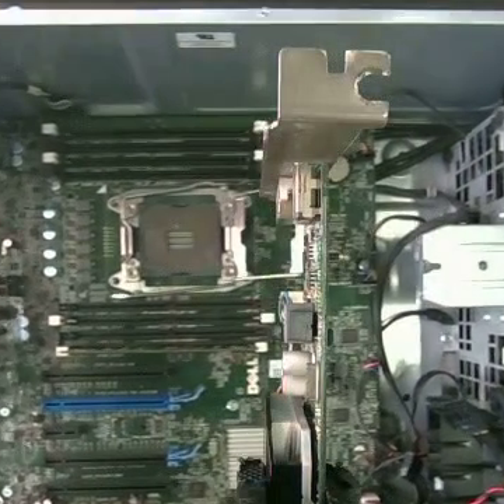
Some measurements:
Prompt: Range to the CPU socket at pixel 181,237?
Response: The depth is 398 millimeters.

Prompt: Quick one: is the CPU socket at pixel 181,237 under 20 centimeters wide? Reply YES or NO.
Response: YES

